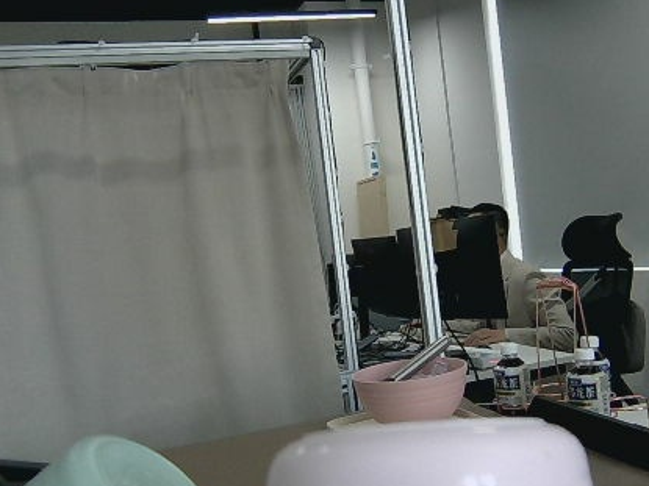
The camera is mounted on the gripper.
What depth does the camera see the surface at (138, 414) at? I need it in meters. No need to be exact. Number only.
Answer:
1.84
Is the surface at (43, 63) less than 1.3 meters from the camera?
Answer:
No
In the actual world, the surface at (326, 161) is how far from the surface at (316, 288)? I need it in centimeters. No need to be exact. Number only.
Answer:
36
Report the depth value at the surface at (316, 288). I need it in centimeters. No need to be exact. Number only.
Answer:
198
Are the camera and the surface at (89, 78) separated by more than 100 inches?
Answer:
No
